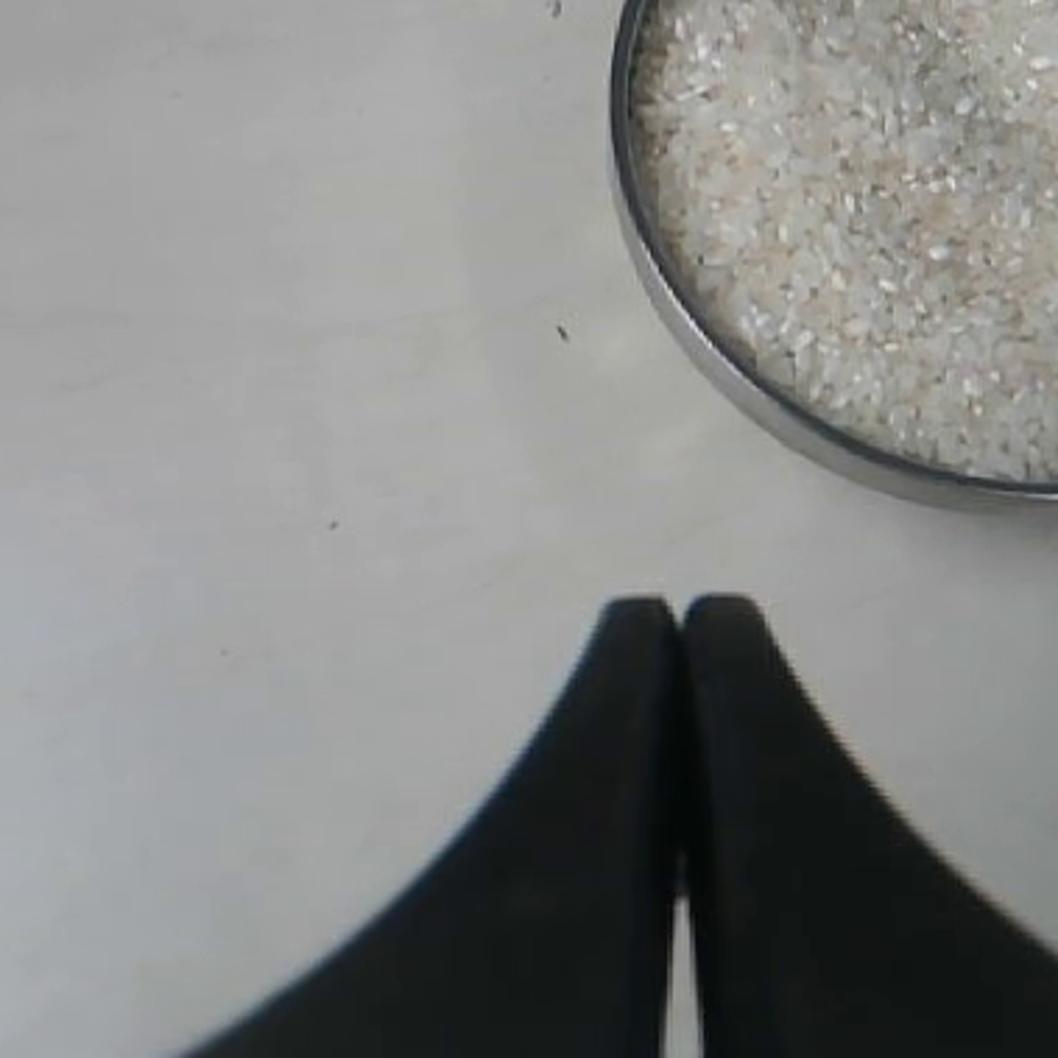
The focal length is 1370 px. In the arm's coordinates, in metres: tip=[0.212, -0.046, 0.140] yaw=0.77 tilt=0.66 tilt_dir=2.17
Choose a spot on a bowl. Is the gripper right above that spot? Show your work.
Bowl: at (735, 386)
Spot straight below the gripper: (567, 730)
Gap right in the image ~ 0.023 m
Gap up in the image ~ 0.053 m
Image right, in the arm's axes = (cos(yaw), sin(yaw)) = (cos(0.77), sin(0.77)) = (0.718, 0.696)
Image up, in the arm's axes = (-sin(yaw), cos(yaw)) = (-0.696, 0.718)
Move = gap right * image right + gap up * image up = 0.023 * (0.718, 0.696) + 0.053 * (-0.696, 0.718) = (-0.020, 0.054) m
Goal = tip + move = (0.212, -0.046) + (-0.020, 0.054) = (0.192, 0.008) m
Length of the move = sqrt((-0.020)**2 + 0.054**2) = 0.058 m
Lined up (within 0.02 m)? 0.058 >= 0.02, so no
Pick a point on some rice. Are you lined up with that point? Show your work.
Rice: at (981, 166)
Spot straight below the gripper: (567, 730)
Gap right in the image ~ 0.069 m
Gap up in the image ~ 0.097 m
Image right, in the arm's axes = (cos(yaw), sin(yaw)) = (cos(0.77), sin(0.77)) = (0.718, 0.696)
Image up, in the arm's axes = (-sin(yaw), cos(yaw)) = (-0.696, 0.718)
Move = gap right * image right + gap up * image up = 0.069 * (0.718, 0.696) + 0.097 * (-0.696, 0.718) = (-0.018, 0.118) m
Goal = tip + move = (0.212, -0.046) + (-0.018, 0.118) = (0.194, 0.072) m
Length of the move = sqrt((-0.018)**2 + 0.118**2) = 0.119 m
Lined up (within 0.02 m)? 0.119 >= 0.02, so no
